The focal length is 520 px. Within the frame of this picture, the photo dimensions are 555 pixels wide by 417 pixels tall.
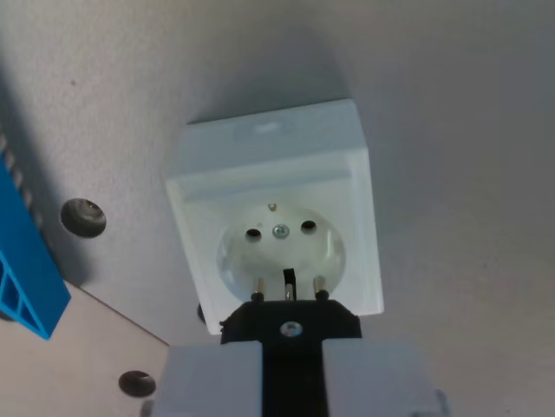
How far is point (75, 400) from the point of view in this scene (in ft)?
0.860

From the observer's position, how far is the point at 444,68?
18.5cm

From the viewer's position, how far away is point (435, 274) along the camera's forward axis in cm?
22.5

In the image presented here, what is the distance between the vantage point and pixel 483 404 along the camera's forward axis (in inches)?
10.24

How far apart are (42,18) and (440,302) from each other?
0.616 feet

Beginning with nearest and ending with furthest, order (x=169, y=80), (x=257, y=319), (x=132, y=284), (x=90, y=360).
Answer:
(x=257, y=319)
(x=169, y=80)
(x=132, y=284)
(x=90, y=360)

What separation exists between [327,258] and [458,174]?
6.6cm

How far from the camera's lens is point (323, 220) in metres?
0.164

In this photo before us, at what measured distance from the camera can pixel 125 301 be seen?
23.3 cm

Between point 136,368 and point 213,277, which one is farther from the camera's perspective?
point 136,368

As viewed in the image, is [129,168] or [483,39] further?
[129,168]

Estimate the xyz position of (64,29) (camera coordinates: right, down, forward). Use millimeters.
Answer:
(-72, -61, 182)

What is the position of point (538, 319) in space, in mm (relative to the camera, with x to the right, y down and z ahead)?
(113, 48, 235)

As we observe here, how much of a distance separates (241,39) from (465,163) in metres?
0.093

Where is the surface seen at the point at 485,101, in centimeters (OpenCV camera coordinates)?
(7.2, -3.8, 19.0)

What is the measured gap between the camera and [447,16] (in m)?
0.178

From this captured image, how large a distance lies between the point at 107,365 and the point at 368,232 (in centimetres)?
15.5

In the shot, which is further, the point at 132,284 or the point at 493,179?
the point at 132,284

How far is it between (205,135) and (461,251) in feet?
0.374

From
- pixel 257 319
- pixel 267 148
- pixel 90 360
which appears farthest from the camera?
pixel 90 360

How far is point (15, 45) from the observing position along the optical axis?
18.4 cm

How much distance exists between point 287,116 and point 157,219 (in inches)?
2.73

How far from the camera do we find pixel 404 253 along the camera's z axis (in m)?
0.220
